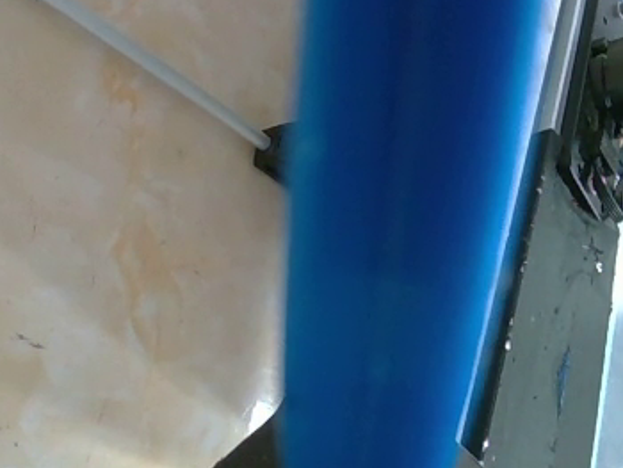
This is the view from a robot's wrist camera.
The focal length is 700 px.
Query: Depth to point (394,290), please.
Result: Around 0.060 metres.
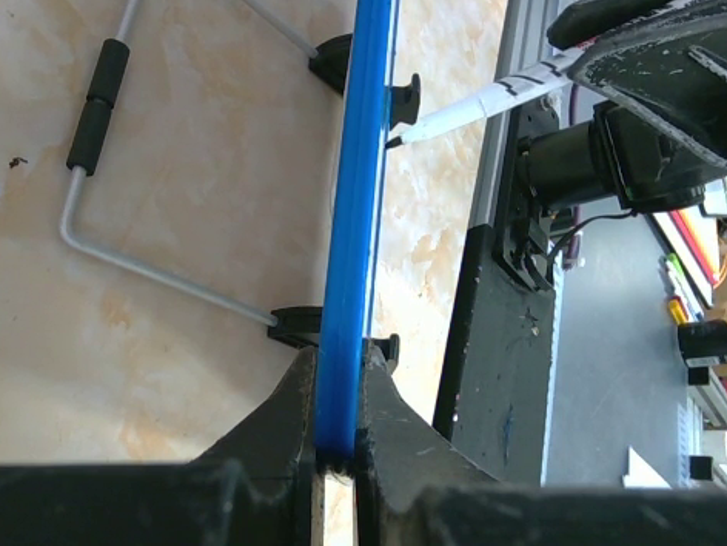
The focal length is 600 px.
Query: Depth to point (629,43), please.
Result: Around 0.178 metres.
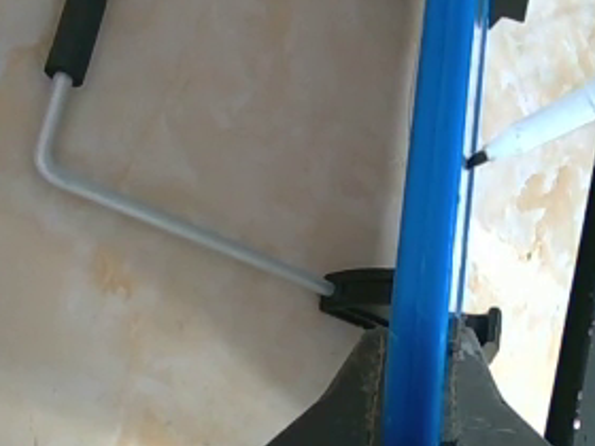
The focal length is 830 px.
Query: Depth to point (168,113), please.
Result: Around 0.244 metres.
